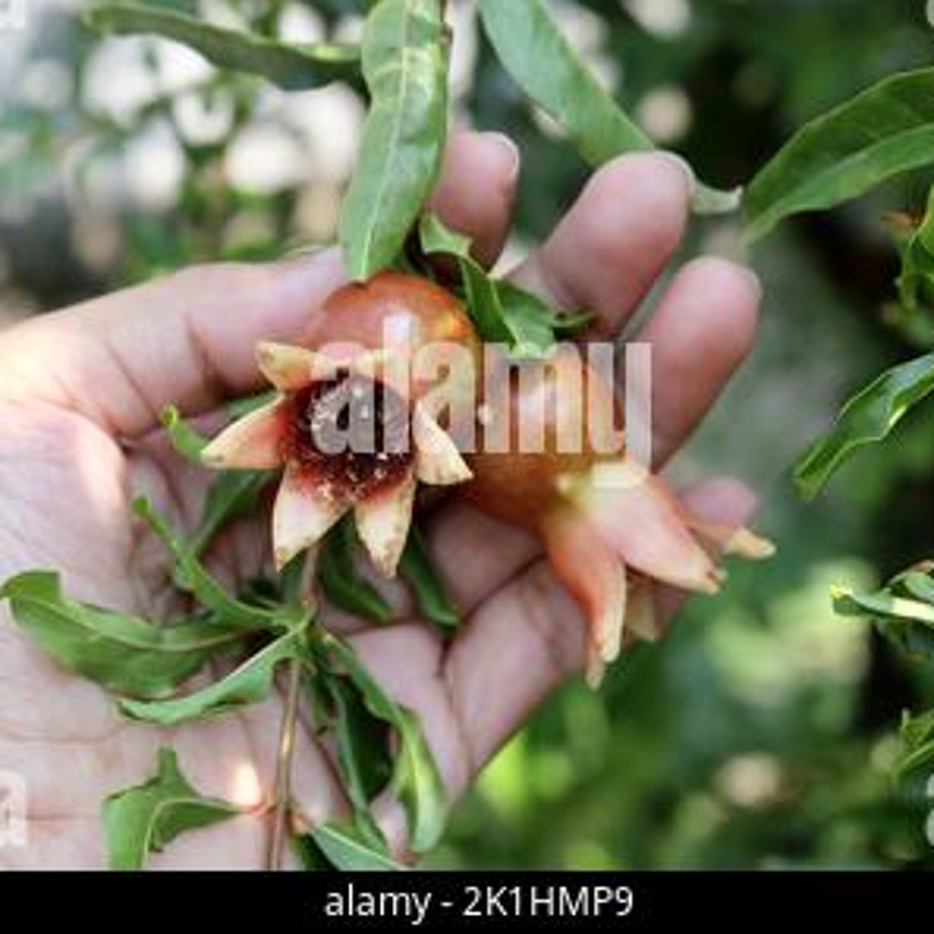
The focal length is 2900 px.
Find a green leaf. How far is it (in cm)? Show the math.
Position in the image: (231, 45)
Edge pixels: (89, 11), (356, 77)
Size in pixels = sqrt((356 - 89)^2 + (77 - 11)^2) = 275 px
Actual size: about 4.4 cm
Depth = focal length * actual size / size in pixels = 2900 * 4.4 / 275 = 46.4 cm
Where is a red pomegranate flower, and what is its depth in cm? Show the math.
Position in the image: (360, 413)
Edge pixels: (275, 561), (435, 284)
Size in pixels = sqrt((435 - 275)^2 + (561 - 284)^2) = 320 px
Actual size: about 4.7 cm
Depth = focal length * actual size / size in pixels = 2900 * 4.7 / 320 = 42.6 cm
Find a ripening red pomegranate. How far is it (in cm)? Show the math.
Position in the image: (595, 504)
Edge pixels: (507, 372), (649, 621)
Size in pixels = sqrt((649 - 507)^2 + (621 - 372)^2) = 287 px
Actual size: about 4.5 cm
Depth = focal length * actual size / size in pixels = 2900 * 4.5 / 287 = 45.5 cm
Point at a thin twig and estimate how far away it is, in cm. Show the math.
Position in the image: (290, 731)
Edge pixels: (272, 869), (316, 545)
Size in pixels = sqrt((316 - 272)^2 + (869 - 545)^2) = 327 px
Actual size: about 4.9 cm
Depth = focal length * actual size / size in pixels = 2900 * 4.9 / 327 = 43.5 cm
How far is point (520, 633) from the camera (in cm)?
51.2
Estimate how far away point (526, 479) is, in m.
0.457
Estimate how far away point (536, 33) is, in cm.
44.3
